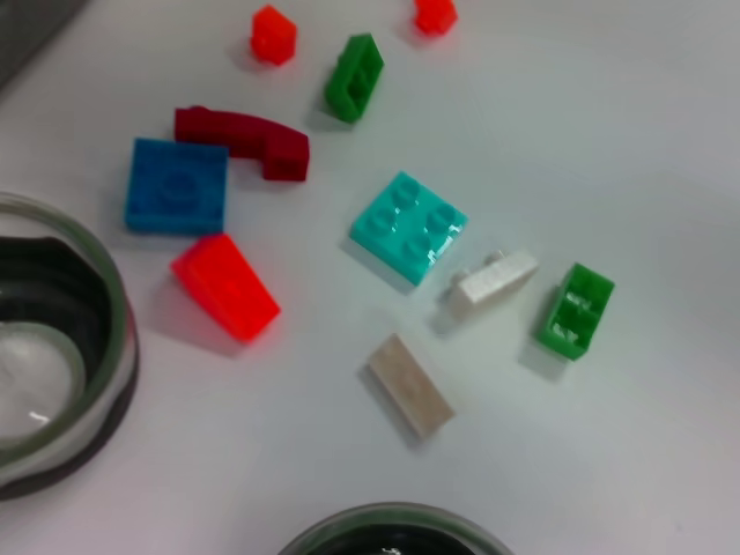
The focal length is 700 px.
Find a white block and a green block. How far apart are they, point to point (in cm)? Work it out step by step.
White block: pixel (502, 276), depth ≈ 24.6 cm
Green block: pixel (579, 306), depth ≈ 25.0 cm
Difference across the image ≈ 3.0 cm
Depth difference = 25.0 - 24.6 = 0.4 cm
Straight-line distance = sqrt(difference across the image^2 + depth difference^2) = sqrt(3.0^2 + 0.4^2) = 3.0 cm
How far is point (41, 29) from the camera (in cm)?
25.8
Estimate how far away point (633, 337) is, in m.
0.260
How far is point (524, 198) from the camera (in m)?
0.279
